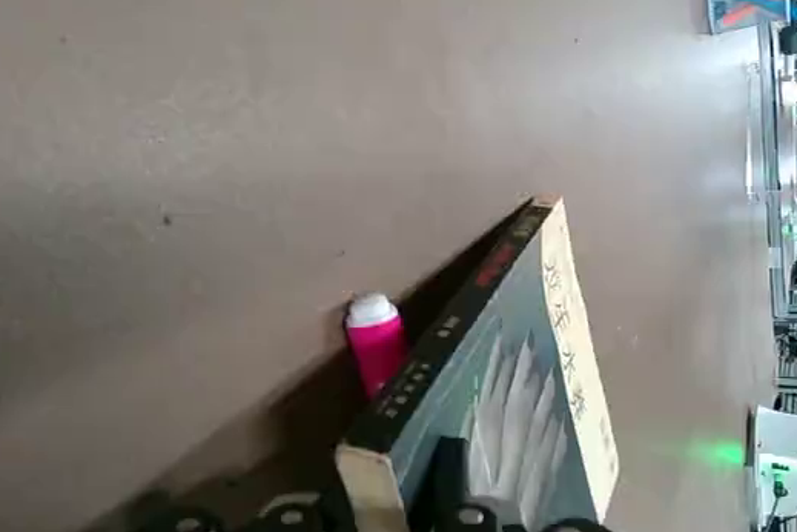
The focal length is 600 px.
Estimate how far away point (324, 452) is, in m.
0.170
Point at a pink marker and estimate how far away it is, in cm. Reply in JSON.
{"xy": [373, 326], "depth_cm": 17.7}
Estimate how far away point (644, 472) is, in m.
0.463
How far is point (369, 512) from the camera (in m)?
0.119
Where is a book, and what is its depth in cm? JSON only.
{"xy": [504, 377], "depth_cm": 20.6}
